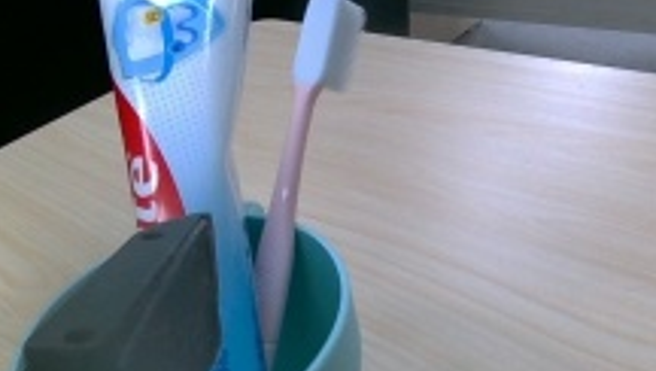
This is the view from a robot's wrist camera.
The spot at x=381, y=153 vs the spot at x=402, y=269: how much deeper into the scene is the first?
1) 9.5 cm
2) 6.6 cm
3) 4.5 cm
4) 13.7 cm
1
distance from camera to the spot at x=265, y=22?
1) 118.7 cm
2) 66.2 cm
2
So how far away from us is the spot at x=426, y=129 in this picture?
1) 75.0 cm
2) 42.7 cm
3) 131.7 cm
2
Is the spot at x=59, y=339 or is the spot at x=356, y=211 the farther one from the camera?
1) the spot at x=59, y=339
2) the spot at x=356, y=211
2
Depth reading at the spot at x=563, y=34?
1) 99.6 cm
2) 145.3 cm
2
